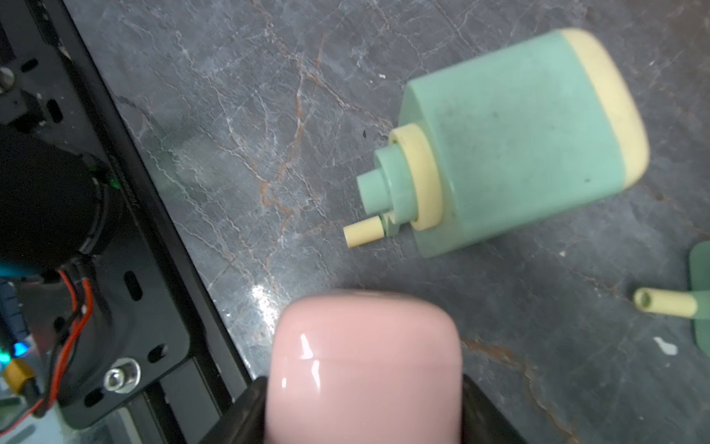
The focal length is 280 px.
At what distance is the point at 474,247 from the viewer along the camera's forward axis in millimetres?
155

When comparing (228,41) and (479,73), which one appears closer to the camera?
(479,73)

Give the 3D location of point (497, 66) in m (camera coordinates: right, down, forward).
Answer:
(0.045, -0.045, 0.088)

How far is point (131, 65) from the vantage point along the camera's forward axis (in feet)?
0.613

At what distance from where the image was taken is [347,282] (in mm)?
155

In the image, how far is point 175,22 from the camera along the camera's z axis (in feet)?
0.628

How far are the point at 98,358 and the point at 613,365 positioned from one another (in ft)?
0.852

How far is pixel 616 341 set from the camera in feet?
0.465

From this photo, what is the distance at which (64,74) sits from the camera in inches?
6.88

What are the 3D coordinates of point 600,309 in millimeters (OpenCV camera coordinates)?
(130, 43, 145)

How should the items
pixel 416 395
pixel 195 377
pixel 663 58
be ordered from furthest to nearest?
1. pixel 663 58
2. pixel 195 377
3. pixel 416 395

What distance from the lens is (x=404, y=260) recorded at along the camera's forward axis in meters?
0.155

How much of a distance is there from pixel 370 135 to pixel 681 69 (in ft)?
0.630

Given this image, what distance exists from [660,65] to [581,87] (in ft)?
0.509

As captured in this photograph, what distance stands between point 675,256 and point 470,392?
15.8 centimetres

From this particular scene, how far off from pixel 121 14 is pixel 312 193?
0.176 meters

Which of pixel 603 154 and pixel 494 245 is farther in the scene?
pixel 494 245

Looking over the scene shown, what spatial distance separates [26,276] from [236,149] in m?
0.110

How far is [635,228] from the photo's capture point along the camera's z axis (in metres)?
0.152

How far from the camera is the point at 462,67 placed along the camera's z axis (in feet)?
0.295

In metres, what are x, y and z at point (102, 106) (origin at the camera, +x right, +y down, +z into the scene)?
(-0.157, -0.067, 0.182)

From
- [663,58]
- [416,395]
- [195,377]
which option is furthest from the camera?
[663,58]

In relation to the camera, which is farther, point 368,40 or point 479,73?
point 368,40
